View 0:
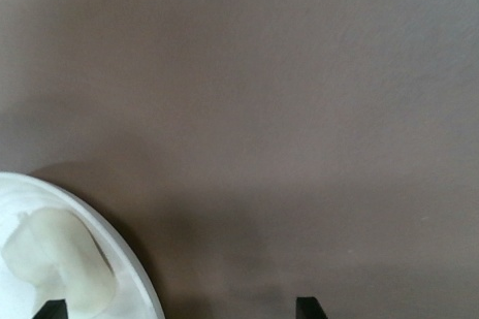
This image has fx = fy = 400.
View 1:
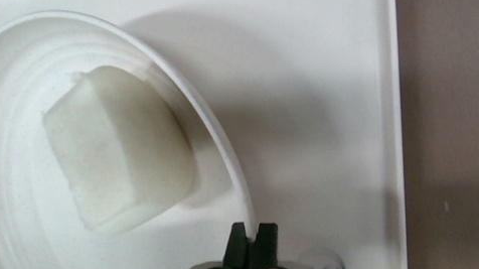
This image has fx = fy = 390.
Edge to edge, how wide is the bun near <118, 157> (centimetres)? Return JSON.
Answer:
{"estimate_cm": 5.7}
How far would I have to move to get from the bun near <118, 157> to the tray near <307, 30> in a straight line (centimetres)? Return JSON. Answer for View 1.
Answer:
{"estimate_cm": 10.4}
